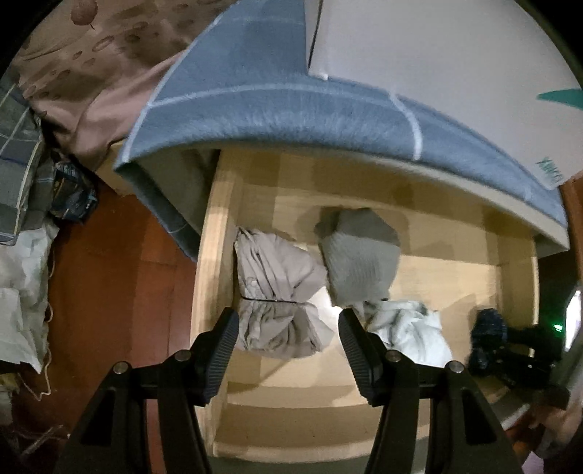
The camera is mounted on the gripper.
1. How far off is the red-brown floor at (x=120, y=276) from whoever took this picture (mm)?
About 483 millimeters.
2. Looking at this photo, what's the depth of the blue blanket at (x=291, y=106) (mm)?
About 75 millimeters.
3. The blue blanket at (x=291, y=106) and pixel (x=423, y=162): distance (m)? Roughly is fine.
About 0.06 meters.
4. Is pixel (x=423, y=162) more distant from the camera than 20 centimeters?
No.
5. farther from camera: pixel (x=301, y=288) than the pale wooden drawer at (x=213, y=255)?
Yes.
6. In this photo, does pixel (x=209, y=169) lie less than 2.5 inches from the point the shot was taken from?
No.
